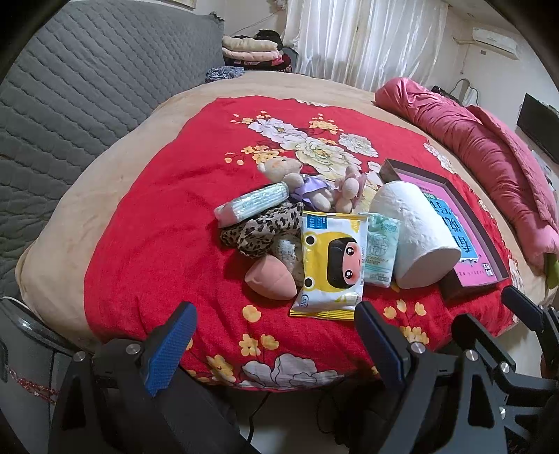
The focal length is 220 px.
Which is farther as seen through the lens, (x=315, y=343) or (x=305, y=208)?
(x=305, y=208)

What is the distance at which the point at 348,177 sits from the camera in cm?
24.2

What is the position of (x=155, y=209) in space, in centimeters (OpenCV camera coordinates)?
(-16.4, -4.7, 25.2)

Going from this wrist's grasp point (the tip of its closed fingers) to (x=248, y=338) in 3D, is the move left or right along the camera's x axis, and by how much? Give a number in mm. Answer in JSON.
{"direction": "left", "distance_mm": 27}

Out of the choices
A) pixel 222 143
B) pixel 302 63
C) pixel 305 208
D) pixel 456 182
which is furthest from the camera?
pixel 302 63

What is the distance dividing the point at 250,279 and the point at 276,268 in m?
0.027

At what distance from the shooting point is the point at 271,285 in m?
0.195

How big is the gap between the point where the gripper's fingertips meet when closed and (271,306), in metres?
0.080

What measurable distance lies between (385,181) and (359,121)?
37.6 cm

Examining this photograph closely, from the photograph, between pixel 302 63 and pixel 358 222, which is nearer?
pixel 358 222

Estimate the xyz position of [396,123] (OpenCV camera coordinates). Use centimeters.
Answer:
(55.8, -56.3, 77.3)

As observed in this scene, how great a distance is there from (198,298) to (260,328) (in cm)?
6.8

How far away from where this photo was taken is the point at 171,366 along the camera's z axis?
7.4 cm

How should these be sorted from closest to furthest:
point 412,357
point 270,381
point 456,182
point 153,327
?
point 412,357
point 153,327
point 270,381
point 456,182

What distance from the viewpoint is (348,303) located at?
200mm

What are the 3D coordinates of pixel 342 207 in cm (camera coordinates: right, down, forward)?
(7.8, -4.3, 24.5)

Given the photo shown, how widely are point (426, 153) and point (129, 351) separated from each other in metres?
0.860

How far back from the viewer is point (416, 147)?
1.909 feet

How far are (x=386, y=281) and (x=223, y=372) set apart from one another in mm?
193

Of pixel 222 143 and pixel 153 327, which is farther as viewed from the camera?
pixel 222 143

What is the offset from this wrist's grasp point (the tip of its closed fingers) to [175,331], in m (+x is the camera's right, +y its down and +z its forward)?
(-0.046, 0.005, -0.046)

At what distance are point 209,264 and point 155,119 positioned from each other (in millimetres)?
607

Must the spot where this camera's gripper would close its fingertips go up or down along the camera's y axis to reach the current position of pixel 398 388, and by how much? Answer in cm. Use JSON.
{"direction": "down", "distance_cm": 1.8}

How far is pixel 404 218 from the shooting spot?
0.219 m

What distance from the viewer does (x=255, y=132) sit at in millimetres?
452

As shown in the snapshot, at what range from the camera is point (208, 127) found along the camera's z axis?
0.441 metres

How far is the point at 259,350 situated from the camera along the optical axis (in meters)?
0.189
